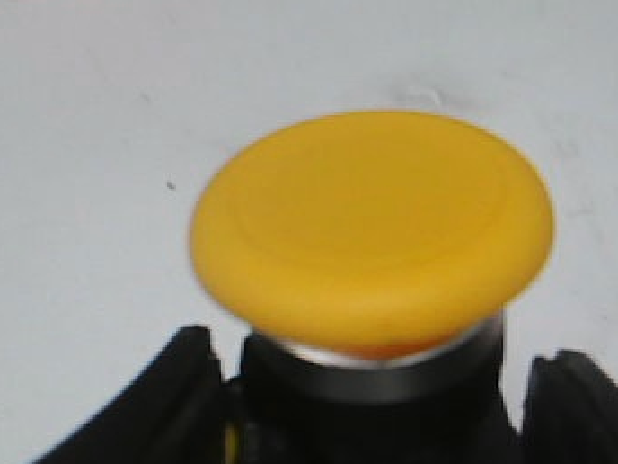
**Does the spot at pixel (381, 360) or the spot at pixel (133, 38) sit farther from the camera? Tell me briefly.**
The spot at pixel (133, 38), I'd say.

**How far is the spot at pixel (557, 331) beyond the spot at pixel (187, 360) as seen from the camera? Tell me briefly.**
Close to 157 mm.

**Identify whichever of the spot at pixel (455, 69) and the spot at pixel (108, 450) lies farther from the camera. Tell me briefly.**
The spot at pixel (455, 69).

